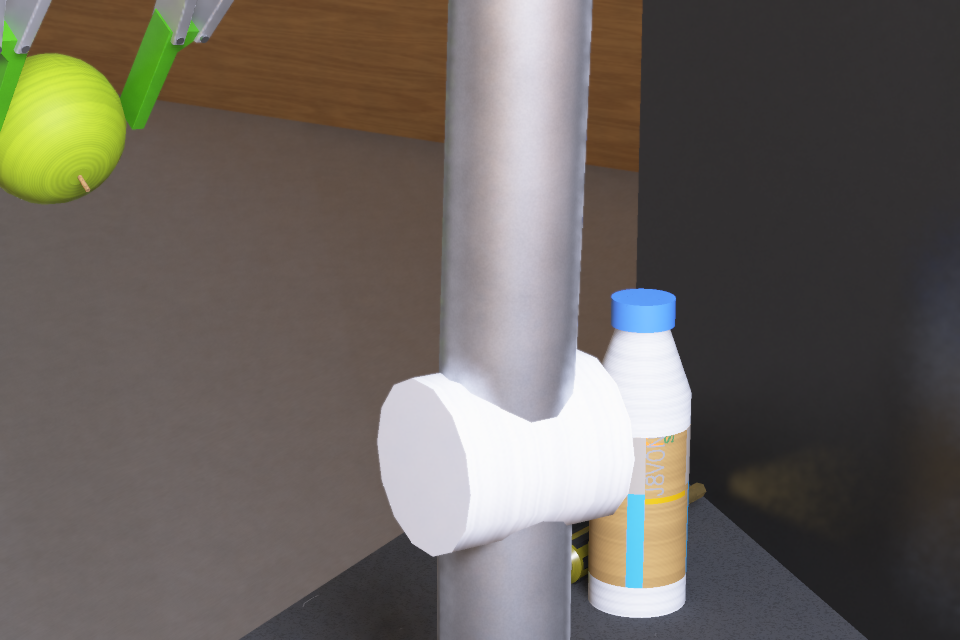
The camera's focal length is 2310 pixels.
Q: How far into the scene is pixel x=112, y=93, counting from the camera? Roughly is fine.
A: 120 cm
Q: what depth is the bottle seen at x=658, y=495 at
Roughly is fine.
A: 108 cm
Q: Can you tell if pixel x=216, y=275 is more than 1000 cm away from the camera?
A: no
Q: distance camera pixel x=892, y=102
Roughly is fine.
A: 101 cm
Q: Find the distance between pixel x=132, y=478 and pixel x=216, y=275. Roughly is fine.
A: 120 cm
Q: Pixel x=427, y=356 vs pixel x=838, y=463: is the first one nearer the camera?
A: no
